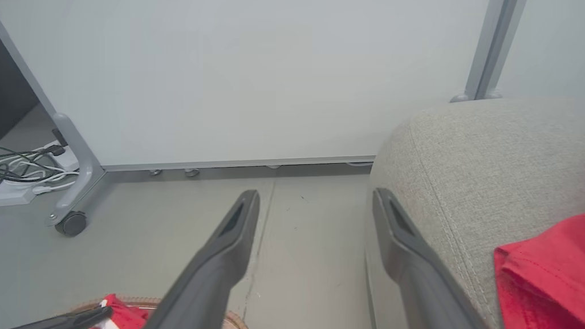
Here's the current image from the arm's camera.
**Question:** the depth at the spot at <236, 44>?
**Answer:** roughly 57.8 centimetres

**Question:** Estimate how far from the lens the spot at <532, 41> is.
**Answer:** roughly 52.6 centimetres

**Question:** What is the depth value of the spot at <137, 321>?
**Answer:** roughly 25.6 centimetres

**Question:** The spot at <360, 283>: more than 88 centimetres from the lens or not? (yes/no)
**Answer:** no

**Question:** Is the separation between the spot at <51, 19> and the camera under 100 centimetres? (yes/no)
**Answer:** yes

